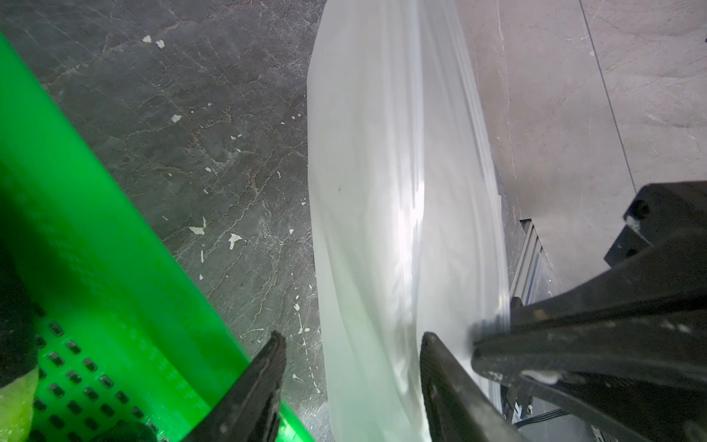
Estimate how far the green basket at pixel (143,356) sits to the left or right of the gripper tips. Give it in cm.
Left by 11.3 cm.

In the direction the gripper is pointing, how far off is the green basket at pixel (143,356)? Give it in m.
About 0.023 m.

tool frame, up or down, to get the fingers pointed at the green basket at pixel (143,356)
Down.

